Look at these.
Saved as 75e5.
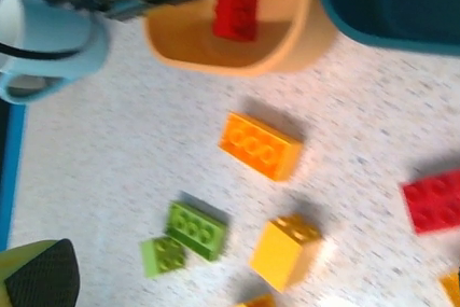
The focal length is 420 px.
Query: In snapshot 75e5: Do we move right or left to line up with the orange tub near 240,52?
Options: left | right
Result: left
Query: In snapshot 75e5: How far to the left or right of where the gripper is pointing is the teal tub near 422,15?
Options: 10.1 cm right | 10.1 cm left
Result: 10.1 cm right
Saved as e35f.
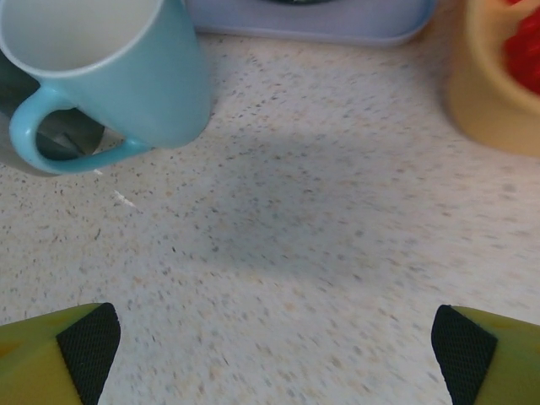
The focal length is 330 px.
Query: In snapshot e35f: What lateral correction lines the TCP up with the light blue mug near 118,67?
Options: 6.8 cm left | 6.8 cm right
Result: 6.8 cm left
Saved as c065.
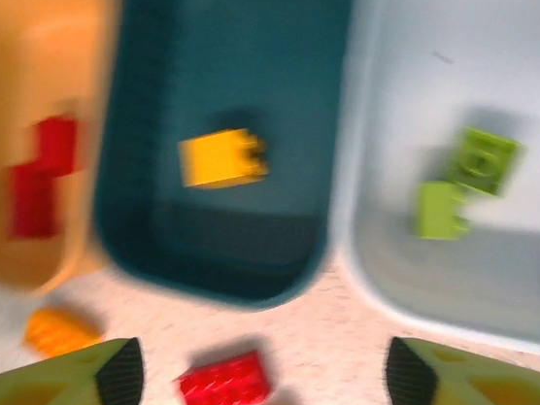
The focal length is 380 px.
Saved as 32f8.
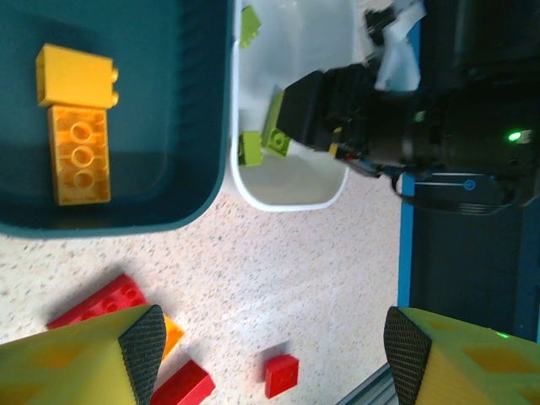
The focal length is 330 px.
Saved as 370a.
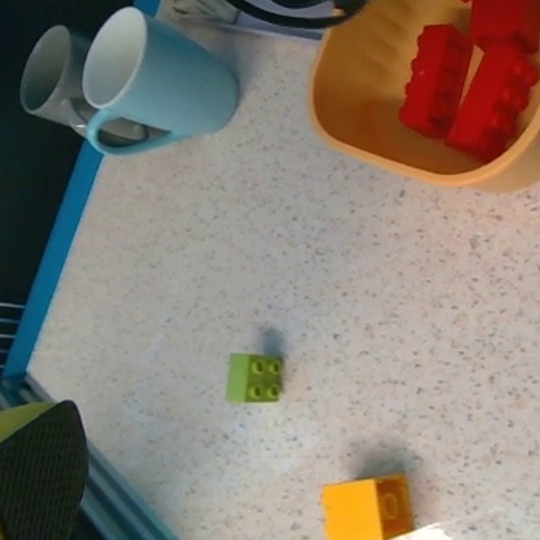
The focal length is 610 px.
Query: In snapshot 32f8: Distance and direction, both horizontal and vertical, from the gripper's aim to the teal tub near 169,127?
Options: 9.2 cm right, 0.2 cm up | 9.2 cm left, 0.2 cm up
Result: 9.2 cm left, 0.2 cm up
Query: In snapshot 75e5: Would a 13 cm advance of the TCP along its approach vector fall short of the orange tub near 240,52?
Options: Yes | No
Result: Yes
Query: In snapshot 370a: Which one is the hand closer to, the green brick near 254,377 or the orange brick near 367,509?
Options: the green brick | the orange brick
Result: the orange brick
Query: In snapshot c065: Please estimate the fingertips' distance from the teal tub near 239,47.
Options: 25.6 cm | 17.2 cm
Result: 25.6 cm
